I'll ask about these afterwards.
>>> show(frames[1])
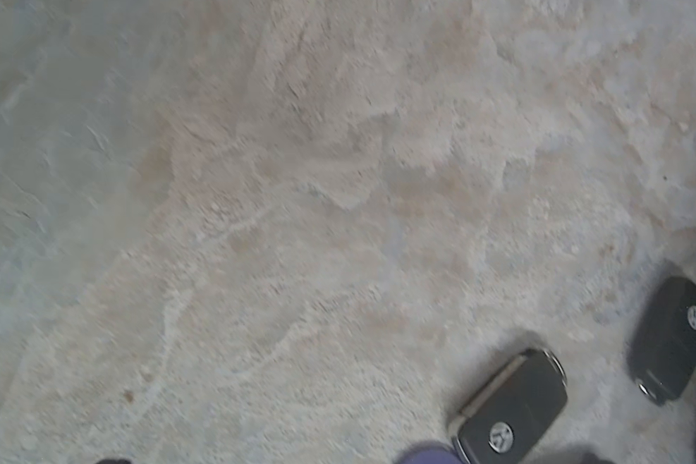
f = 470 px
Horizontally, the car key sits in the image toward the right.
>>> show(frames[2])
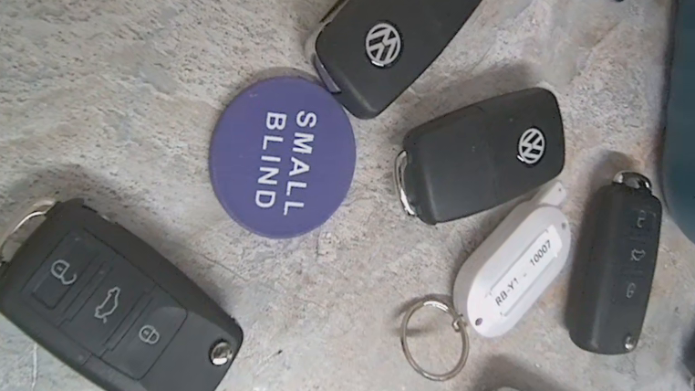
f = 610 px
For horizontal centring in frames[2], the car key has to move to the right.
